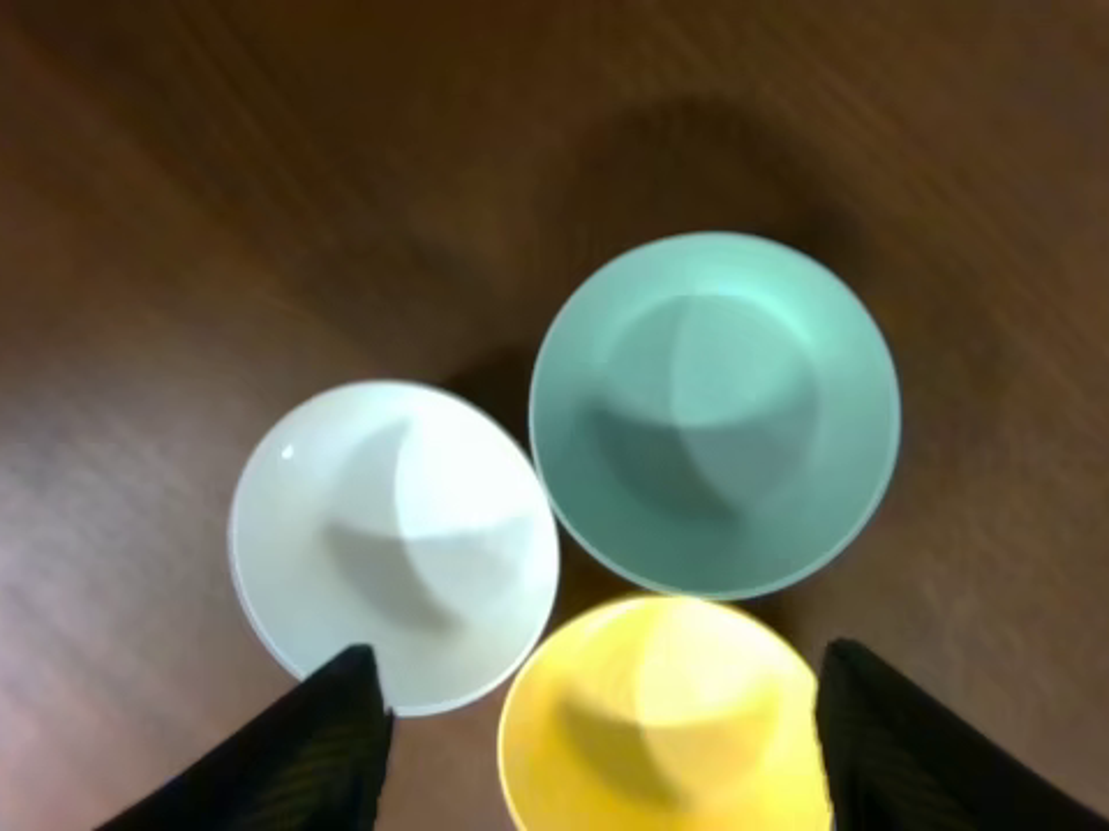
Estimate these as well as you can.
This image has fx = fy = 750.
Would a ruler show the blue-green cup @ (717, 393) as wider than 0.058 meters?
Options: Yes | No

Yes

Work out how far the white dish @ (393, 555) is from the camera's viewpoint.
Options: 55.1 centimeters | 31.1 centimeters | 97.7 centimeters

31.1 centimeters

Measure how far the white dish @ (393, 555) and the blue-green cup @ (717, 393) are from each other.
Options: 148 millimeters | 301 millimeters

148 millimeters

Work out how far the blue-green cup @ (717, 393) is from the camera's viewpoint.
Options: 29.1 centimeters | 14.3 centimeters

29.1 centimeters

